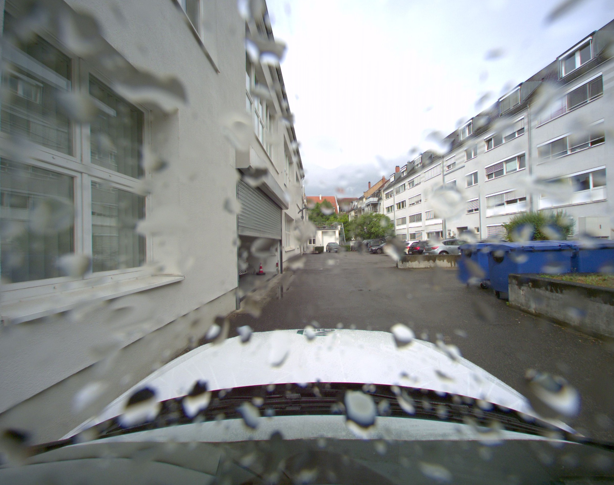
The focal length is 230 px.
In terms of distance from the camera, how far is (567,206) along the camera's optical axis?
55.2 feet

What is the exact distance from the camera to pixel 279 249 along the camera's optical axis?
11.7 meters

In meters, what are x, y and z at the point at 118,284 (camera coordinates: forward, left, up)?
(2.67, 2.12, -0.46)

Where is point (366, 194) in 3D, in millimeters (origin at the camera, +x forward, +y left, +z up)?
(65578, -16911, 13330)

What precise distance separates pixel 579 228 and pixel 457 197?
18.7 meters

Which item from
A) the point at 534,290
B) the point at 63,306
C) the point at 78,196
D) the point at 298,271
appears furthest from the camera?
the point at 298,271

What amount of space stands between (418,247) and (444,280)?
36.5 ft

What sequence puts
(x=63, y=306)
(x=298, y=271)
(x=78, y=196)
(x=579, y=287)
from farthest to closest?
(x=298, y=271), (x=579, y=287), (x=78, y=196), (x=63, y=306)

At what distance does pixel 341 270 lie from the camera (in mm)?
11615

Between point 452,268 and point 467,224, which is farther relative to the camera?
point 467,224

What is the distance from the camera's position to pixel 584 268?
4805 mm

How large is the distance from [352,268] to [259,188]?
6.80 m

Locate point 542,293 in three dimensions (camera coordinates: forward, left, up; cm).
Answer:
(402, -417, -88)

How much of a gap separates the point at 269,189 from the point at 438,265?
30.6 feet

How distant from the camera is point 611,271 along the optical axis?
450 cm

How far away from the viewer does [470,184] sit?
89.6 feet

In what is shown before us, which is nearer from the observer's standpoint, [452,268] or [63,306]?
[63,306]

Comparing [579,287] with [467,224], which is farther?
[467,224]

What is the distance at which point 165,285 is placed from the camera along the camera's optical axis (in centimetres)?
289

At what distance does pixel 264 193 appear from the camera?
26.6 ft

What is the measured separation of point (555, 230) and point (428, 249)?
716 centimetres

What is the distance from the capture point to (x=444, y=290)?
6.52 metres

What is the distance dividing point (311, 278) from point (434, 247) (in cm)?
1056
